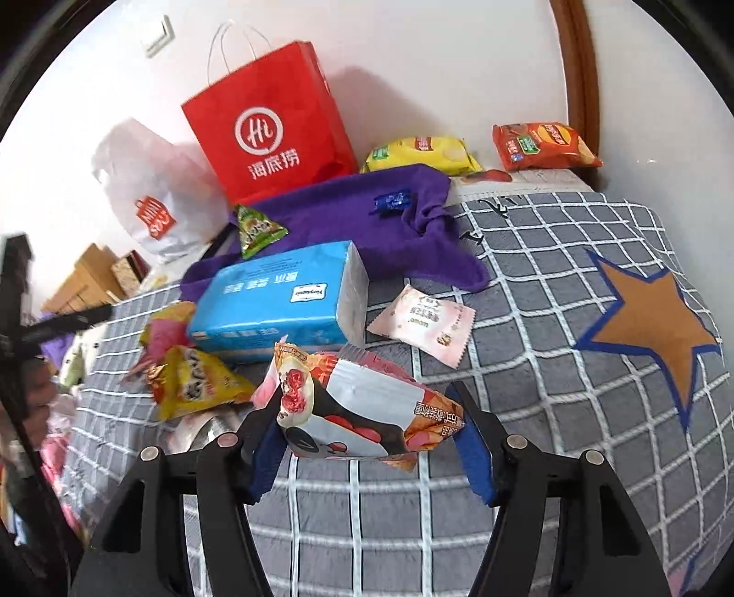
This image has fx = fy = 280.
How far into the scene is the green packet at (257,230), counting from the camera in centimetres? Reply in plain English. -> By my estimate, the green packet at (257,230) is 36.9 centimeters from the camera.
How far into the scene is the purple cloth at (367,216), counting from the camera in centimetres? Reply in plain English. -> By my estimate, the purple cloth at (367,216) is 35.6 centimeters from the camera.
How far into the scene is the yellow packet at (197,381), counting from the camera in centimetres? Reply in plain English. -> By my estimate, the yellow packet at (197,381) is 18.2 centimeters from the camera.
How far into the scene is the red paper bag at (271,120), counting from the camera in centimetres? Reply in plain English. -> By my estimate, the red paper bag at (271,120) is 33.5 centimeters from the camera.
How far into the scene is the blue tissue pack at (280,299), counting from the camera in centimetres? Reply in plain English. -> By my estimate, the blue tissue pack at (280,299) is 20.3 centimeters from the camera.
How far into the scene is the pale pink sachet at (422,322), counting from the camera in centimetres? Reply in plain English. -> By my estimate, the pale pink sachet at (422,322) is 20.8 centimeters from the camera.
